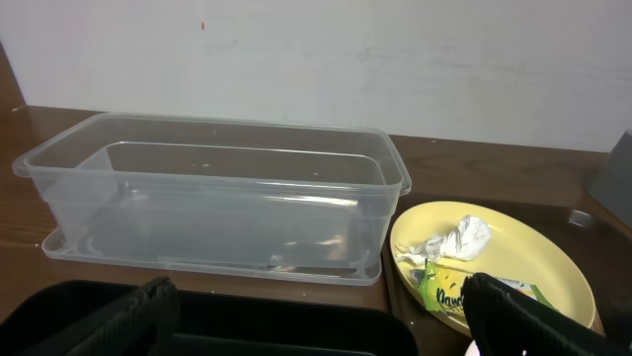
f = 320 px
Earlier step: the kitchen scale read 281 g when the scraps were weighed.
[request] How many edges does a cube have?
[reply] Twelve edges
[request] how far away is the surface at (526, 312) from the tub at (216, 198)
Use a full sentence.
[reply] The real-world distance between the tub at (216, 198) and the surface at (526, 312) is approximately 234 mm.
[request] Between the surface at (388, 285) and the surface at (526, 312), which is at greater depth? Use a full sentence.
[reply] Depth comparison of the surface at (388, 285) and the surface at (526, 312): the farther is the surface at (388, 285).
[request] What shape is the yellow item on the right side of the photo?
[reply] The yellow item is round.
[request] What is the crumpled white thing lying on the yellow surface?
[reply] A crumpled tissue or paper
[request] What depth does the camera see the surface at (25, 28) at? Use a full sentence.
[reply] In camera coordinates, the surface at (25, 28) has a depth of 524 mm.
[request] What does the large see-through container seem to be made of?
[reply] Clear plastic
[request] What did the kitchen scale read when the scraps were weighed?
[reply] The kitchen scale read 281 g.
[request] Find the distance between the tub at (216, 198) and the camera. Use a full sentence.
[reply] Looking through the camera, the tub at (216, 198) is about 264 mm away.
